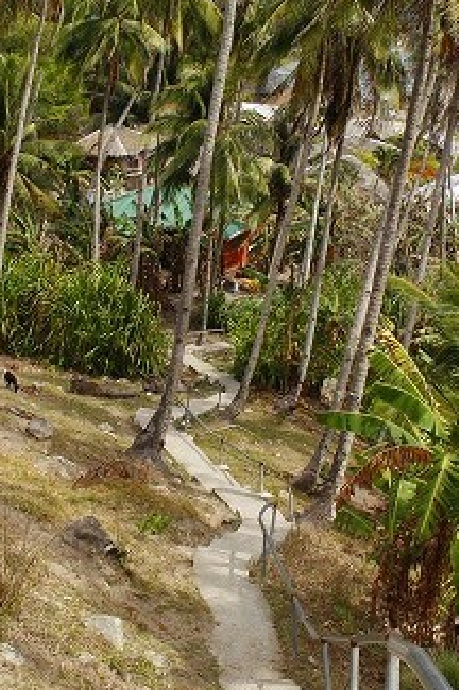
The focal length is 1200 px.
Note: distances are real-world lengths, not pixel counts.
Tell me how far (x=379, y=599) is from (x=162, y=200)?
90.7 feet

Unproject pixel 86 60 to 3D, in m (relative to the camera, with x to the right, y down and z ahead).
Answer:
(-4.01, -7.97, 33.08)

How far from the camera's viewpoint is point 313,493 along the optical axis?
23219 mm

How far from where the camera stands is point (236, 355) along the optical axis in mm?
32532

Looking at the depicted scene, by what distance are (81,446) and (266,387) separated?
426 inches

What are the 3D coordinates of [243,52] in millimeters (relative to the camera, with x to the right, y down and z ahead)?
(363, -7685, 31035)

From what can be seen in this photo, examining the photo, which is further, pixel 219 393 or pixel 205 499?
pixel 219 393

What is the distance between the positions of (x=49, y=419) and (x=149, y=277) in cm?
1679

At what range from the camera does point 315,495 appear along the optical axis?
23.0m

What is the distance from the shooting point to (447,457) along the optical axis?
38.6 feet

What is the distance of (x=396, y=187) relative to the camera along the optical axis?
17026 millimetres

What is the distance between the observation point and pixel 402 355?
1451 centimetres

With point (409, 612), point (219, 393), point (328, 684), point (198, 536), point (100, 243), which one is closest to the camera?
point (328, 684)

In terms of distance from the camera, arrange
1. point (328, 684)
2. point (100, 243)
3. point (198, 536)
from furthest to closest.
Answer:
point (100, 243) > point (198, 536) > point (328, 684)

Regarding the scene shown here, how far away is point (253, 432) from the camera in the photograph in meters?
28.0

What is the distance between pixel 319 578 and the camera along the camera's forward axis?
50.7ft

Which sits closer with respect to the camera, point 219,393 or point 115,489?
point 115,489

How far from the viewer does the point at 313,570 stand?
623 inches

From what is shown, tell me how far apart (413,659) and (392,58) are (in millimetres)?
24163

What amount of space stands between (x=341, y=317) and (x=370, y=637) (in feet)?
79.7

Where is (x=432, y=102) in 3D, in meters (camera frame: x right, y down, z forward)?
(4.55, -5.43, 26.66)

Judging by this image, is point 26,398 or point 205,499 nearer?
point 205,499

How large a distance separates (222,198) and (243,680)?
81.9ft
